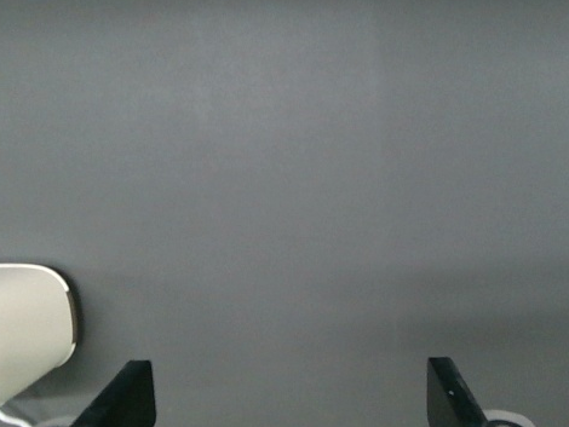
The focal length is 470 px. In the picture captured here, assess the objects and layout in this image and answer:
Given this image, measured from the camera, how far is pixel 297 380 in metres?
0.60

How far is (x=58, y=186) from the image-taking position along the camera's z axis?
608 mm

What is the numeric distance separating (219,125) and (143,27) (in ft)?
0.48

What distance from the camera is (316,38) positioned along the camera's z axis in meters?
0.55

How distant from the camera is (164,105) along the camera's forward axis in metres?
0.58

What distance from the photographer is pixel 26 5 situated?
1.917 feet

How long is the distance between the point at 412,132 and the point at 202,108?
0.25 metres

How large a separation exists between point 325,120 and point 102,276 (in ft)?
1.13

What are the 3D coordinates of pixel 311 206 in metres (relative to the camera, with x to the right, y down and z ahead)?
(0.034, -0.009, 0.572)

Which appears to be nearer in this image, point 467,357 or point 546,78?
point 546,78

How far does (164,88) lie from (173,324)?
295 mm

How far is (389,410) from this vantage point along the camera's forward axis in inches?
23.27

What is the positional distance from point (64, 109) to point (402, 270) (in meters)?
0.46

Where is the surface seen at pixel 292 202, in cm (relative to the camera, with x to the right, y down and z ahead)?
(1.0, -1.3, 57.4)

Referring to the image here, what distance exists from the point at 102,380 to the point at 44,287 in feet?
0.49

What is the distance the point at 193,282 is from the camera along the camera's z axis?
60.3 centimetres

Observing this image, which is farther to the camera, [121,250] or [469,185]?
[121,250]

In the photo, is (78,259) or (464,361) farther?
(78,259)

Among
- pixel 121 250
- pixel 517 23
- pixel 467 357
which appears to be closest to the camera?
pixel 517 23

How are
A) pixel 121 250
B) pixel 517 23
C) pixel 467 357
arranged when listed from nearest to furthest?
pixel 517 23 → pixel 467 357 → pixel 121 250

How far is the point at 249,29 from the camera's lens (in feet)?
1.82

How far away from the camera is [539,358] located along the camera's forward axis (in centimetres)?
55.8

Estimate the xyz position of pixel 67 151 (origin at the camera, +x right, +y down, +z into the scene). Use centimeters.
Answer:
(-26.8, -7.7, 60.1)
